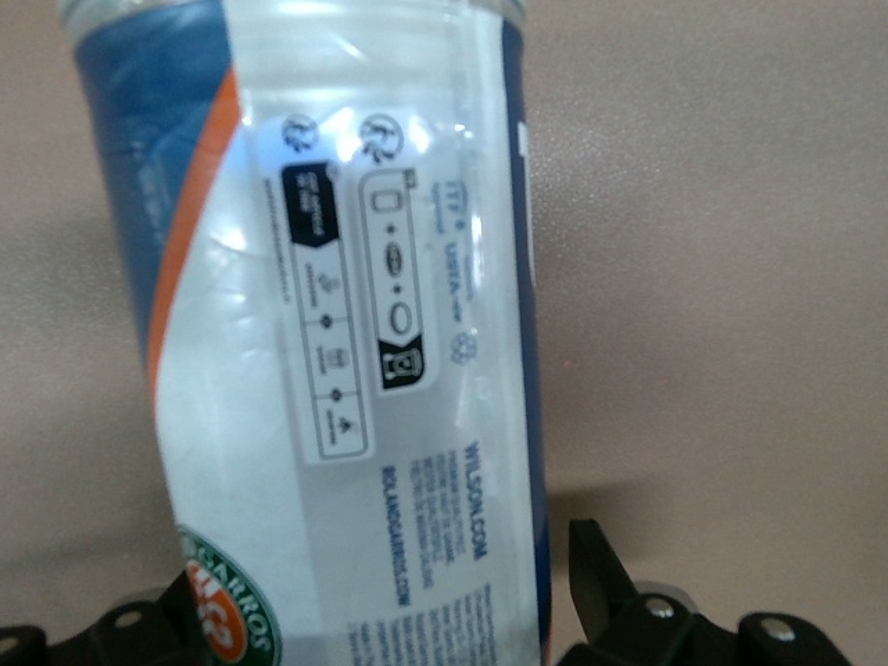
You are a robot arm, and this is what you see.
In a straight line, how far is the can @ (x=315, y=160) from the fingertips? I need it in metres.
0.122

